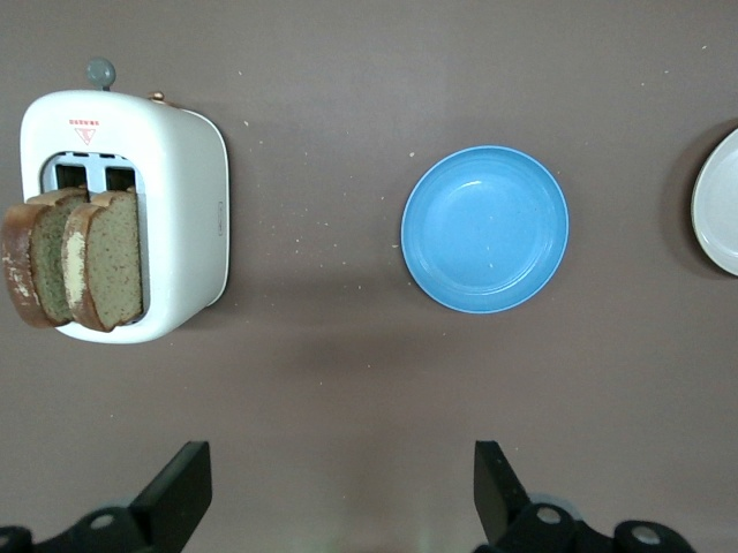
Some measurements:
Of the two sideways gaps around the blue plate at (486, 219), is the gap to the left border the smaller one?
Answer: no
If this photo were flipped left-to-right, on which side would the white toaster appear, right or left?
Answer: right
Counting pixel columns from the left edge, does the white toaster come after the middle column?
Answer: no
